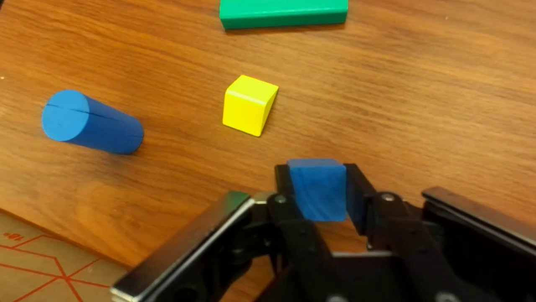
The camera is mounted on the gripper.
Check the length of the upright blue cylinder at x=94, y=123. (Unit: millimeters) 63 mm
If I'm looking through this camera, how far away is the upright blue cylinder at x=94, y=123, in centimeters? 18 cm
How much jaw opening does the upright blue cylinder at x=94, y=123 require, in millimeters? 28 mm
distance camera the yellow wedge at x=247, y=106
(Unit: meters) 0.20 m
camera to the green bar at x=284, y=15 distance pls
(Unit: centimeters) 21 cm
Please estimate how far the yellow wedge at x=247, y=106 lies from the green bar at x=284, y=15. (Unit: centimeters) 7 cm
